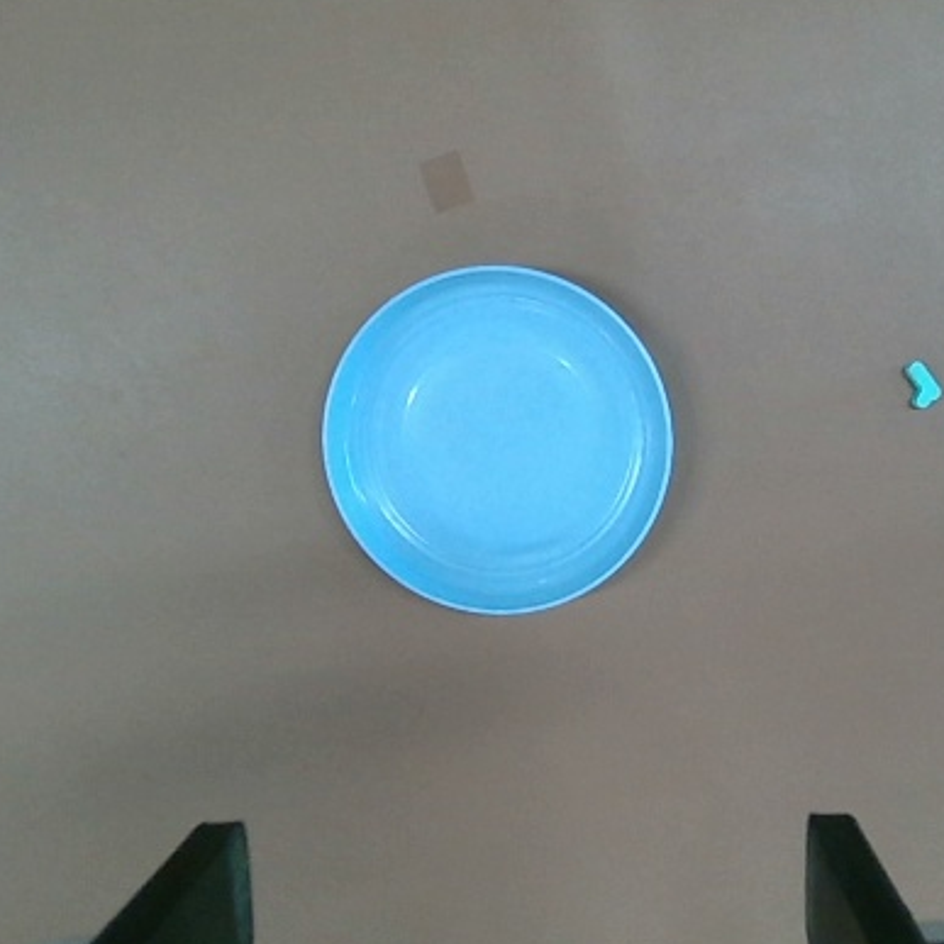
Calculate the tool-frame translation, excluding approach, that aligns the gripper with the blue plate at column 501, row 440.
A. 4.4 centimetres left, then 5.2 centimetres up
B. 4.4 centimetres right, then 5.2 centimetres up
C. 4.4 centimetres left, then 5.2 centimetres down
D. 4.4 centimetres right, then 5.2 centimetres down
A.
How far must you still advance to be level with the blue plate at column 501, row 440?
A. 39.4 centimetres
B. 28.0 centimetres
A.
